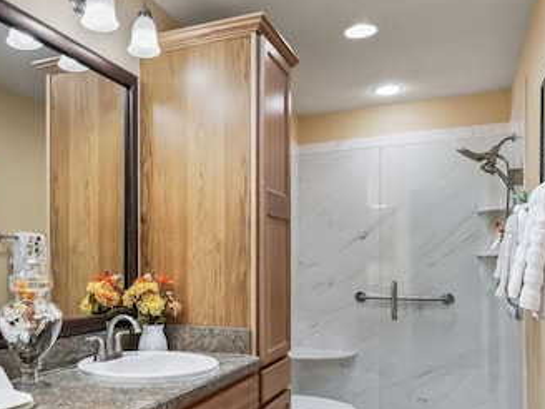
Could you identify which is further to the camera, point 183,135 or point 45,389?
point 183,135

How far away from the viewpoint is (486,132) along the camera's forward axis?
12.7ft

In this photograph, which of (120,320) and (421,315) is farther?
(421,315)

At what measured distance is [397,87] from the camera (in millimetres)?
3735

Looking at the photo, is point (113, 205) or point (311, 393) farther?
point (311, 393)

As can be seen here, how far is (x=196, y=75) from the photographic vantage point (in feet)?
7.32

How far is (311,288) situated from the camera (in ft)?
13.6

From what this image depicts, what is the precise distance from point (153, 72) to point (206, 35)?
0.28 m

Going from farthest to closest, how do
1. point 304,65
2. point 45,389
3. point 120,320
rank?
1. point 304,65
2. point 120,320
3. point 45,389

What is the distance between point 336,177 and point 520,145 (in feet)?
4.28

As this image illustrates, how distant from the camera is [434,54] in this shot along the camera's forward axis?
3192 millimetres

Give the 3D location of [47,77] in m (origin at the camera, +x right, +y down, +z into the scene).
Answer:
(-0.78, -0.44, 1.77)

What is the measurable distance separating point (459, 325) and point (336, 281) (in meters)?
0.88

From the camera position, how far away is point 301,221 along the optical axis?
166 inches

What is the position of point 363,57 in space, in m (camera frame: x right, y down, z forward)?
(0.49, -0.82, 3.19)

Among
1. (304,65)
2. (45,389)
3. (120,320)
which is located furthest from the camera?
(304,65)

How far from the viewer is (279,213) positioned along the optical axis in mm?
2367

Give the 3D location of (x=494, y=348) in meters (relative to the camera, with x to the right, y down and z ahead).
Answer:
(1.46, 0.98, 3.73)

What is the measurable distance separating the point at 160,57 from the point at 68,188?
76 centimetres

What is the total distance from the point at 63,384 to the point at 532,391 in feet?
7.53

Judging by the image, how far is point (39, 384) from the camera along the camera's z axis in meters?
1.41

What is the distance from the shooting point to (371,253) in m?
4.04

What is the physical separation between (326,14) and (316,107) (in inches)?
58.4
